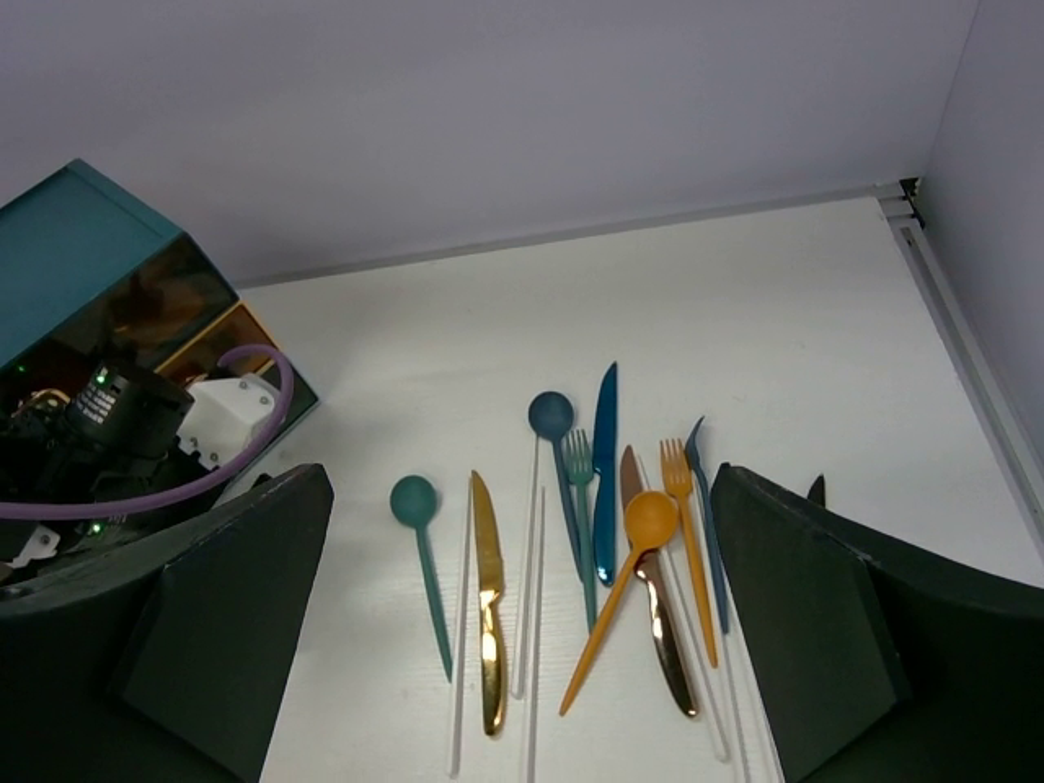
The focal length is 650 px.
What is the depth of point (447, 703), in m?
0.47
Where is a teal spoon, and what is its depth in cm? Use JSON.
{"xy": [415, 501], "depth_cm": 55.6}
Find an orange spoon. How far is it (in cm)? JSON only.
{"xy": [650, 521], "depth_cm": 49.5}
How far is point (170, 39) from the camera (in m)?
0.60
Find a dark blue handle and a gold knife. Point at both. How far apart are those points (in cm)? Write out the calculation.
Dark blue handle: at (607, 485), depth: about 53.8 cm
Gold knife: at (486, 542), depth: about 53.4 cm
Gap in the image plane: about 11.1 cm
Depth gap = 53.8 - 53.4 = 0.4 cm
Distance = sqrt(gap in the image plane^2 + depth gap^2) = sqrt(11.1^2 + 0.4^2) = 11.1 cm
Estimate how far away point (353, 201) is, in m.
0.75
